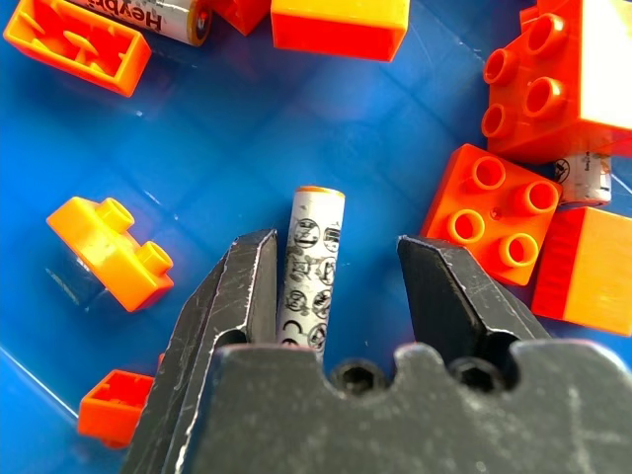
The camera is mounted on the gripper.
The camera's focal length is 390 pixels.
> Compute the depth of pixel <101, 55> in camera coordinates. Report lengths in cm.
Roughly 10.2 cm
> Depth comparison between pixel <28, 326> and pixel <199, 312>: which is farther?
Pixel <28, 326>
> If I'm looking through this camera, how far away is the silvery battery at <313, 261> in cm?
Roughly 9.4 cm
